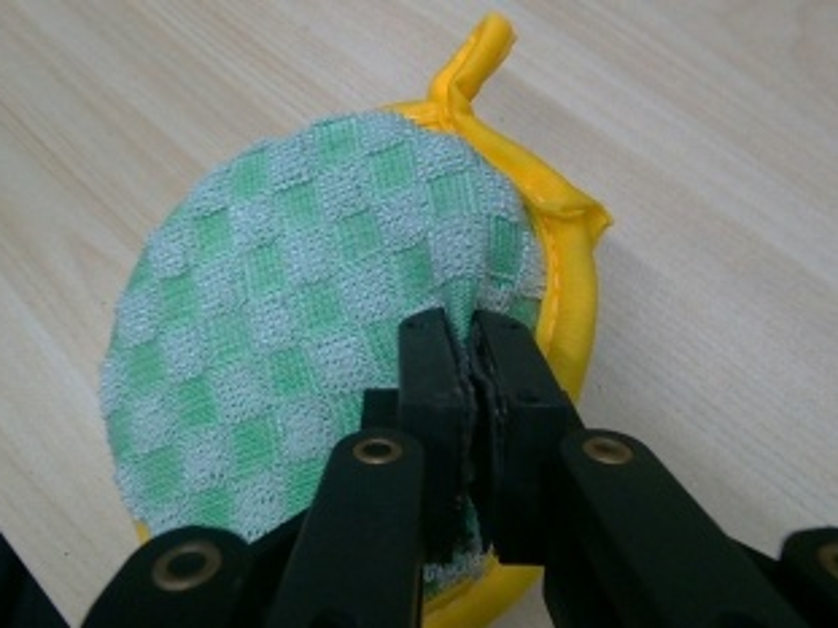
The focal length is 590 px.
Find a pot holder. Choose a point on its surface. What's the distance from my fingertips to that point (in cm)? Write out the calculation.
Where the fingertips would meet: pixel (452, 357), depth ≈ 11.2 cm
Pot holder: pixel (383, 216), depth ≈ 11.0 cm
Forward = object depth - fingertip depth = 11.0 - 11.2 = -0.2 cm
Right of the fingertips ≈ -1.3 cm
Down from the fingertips ≈ -2.6 cm
Straight-line distance = √(forward² + right² + down²) = √((-0.2)² + (-1.3)² + (-2.6)²) = 2.9 cm
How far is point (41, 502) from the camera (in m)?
0.153
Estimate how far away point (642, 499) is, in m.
0.062
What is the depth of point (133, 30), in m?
0.196
